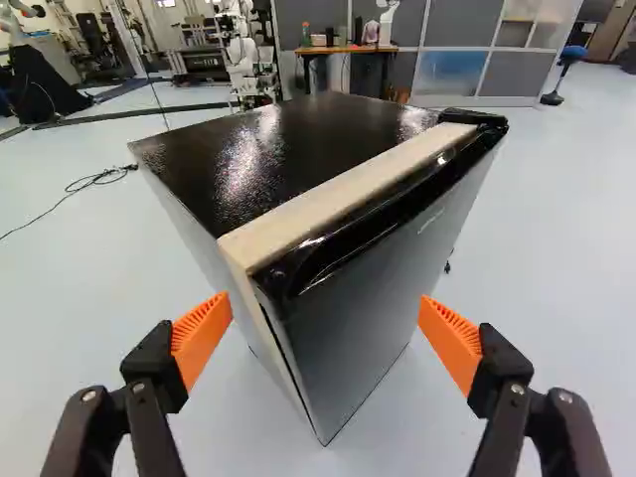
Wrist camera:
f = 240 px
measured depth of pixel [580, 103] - 135.0 inches
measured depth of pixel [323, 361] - 12.1 inches
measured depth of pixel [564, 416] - 3.6 inches
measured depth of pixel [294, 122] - 16.9 inches
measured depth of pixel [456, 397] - 30.9 inches
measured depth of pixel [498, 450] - 3.2 inches
